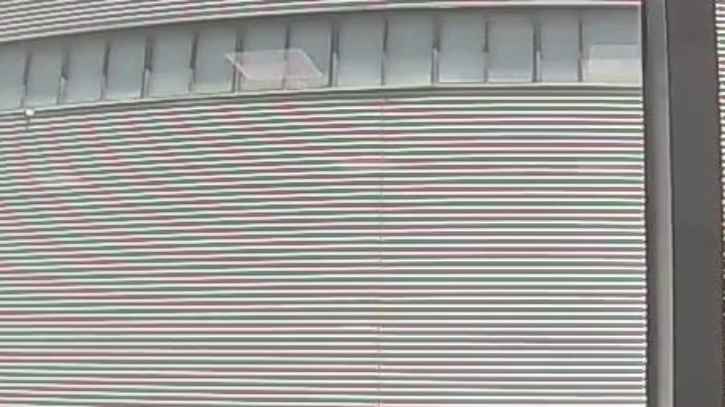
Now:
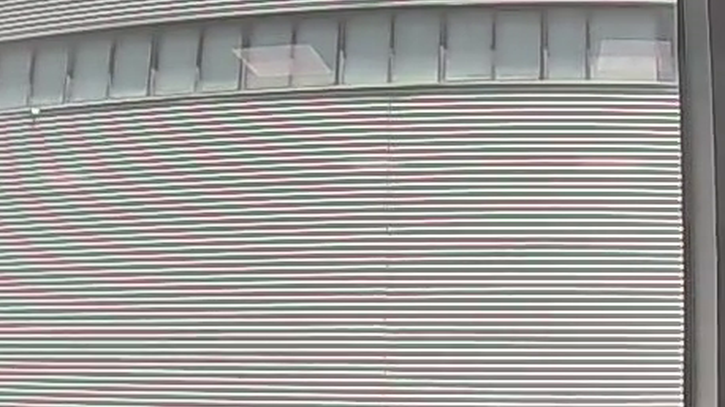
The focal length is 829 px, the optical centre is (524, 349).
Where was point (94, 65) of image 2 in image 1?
[88, 67]
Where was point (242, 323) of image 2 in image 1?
[228, 321]
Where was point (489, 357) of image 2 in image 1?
[463, 353]
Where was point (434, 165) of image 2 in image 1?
[411, 169]
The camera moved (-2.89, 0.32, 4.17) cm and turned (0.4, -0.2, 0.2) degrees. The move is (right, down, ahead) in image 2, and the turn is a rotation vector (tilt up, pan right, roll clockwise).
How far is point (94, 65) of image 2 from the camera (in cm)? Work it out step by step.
Match in image 1: (88, 67)
Lens distortion: too large to triangulate
Depth ~ 93.1 cm
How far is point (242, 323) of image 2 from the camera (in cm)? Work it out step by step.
Match in image 1: (228, 321)
Lens distortion: too large to triangulate
Depth ~ 92.7 cm
